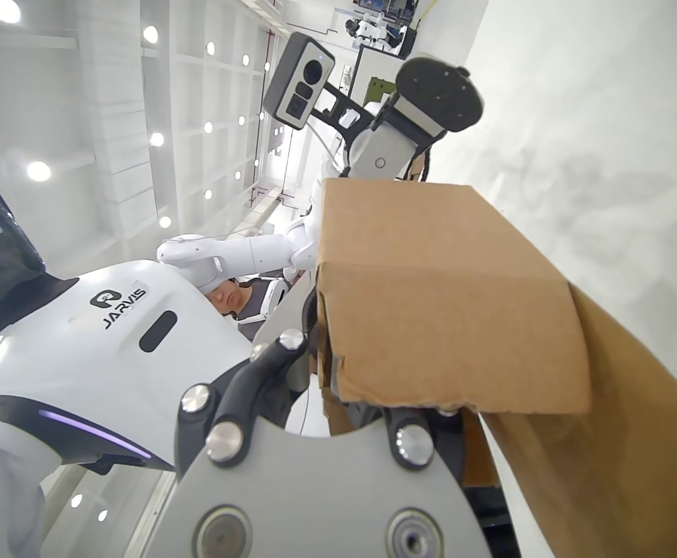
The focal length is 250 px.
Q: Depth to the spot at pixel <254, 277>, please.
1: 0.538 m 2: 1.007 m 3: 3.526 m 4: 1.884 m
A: 2: 1.007 m
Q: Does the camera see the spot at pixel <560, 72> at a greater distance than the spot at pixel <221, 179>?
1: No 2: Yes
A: 1: No
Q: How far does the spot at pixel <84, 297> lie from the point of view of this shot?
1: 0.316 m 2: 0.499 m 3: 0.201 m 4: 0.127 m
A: 1: 0.316 m
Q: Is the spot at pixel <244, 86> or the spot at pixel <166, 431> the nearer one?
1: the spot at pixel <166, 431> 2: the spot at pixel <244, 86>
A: 1: the spot at pixel <166, 431>
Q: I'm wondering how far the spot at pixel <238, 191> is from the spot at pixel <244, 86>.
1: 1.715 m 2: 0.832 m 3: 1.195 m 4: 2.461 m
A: 4: 2.461 m
